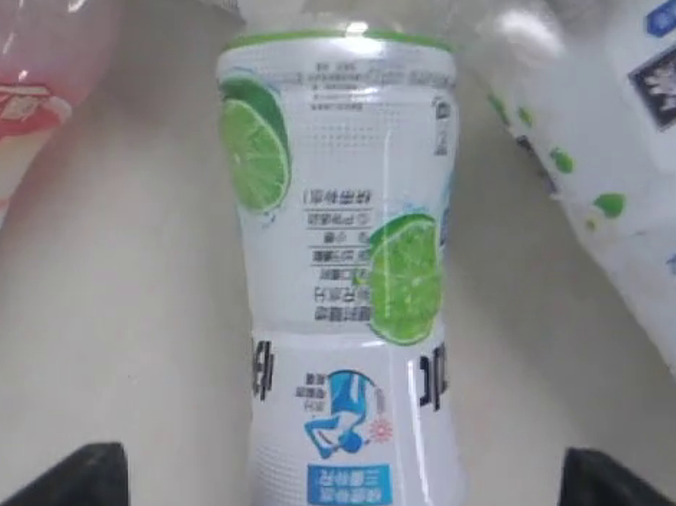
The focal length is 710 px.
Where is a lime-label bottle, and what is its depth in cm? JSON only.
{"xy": [347, 357], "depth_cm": 18.9}
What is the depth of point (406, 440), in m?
0.193
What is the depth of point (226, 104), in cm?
19.2
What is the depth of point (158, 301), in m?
0.263
